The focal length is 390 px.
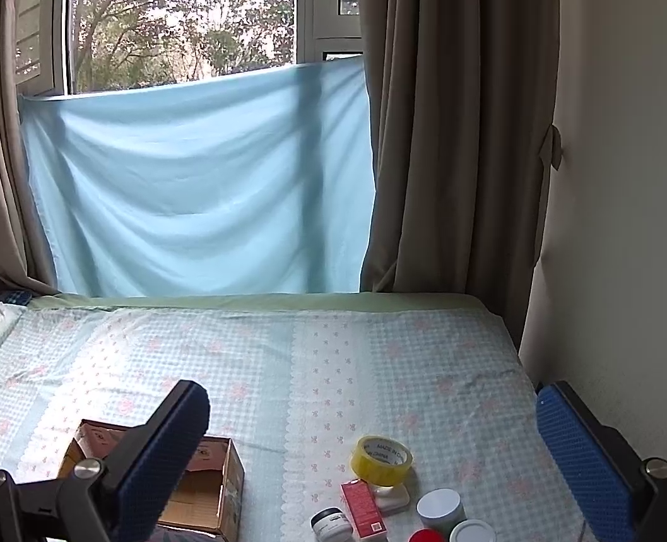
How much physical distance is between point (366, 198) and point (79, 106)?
1050 millimetres

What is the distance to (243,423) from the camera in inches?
27.81

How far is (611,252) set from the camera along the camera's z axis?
64.9cm

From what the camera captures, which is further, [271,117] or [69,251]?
[69,251]

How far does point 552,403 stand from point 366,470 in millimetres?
535

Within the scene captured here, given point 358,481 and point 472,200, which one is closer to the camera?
point 358,481

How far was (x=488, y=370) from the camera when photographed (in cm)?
78.7

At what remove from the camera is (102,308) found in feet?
3.410

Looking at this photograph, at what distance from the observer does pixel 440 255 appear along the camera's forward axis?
104.6 cm

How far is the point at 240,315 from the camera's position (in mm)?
1005

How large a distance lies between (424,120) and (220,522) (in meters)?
0.875

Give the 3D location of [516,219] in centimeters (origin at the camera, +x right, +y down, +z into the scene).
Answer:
(48.6, -14.1, 94.7)

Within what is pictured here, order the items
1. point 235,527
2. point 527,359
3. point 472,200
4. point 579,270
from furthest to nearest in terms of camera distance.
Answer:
point 527,359, point 472,200, point 579,270, point 235,527

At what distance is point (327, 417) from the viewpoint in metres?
0.716

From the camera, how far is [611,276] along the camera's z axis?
0.650 meters

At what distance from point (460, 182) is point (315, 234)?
1.648 ft

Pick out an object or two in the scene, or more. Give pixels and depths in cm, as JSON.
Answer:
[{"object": "small red rectangular carton", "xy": [364, 510], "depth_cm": 50.8}, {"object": "white-lidded jar", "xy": [440, 510], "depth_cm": 47.5}, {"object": "flat white case", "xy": [394, 500], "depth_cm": 53.6}, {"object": "dark lid", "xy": [325, 513], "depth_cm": 49.8}]

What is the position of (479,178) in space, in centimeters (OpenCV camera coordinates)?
(37.6, -24.2, 93.8)
